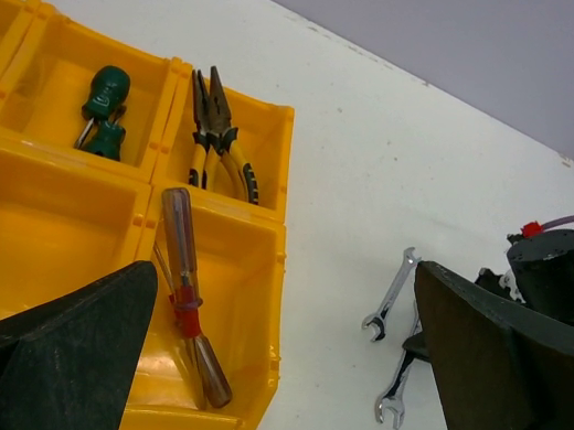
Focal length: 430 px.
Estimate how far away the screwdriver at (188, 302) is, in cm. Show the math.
True size ≈ 17.5 cm
Opposite edges: (165, 190), (210, 403)
Size in the image = √((210 − 165)² + (403 − 190)²) = 218 px
Depth = focal length × true size / size in the image = 430 × 17.5 / 218 = 34.5 cm
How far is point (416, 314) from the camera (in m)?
0.521
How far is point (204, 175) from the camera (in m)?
0.424
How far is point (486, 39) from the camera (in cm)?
68.4
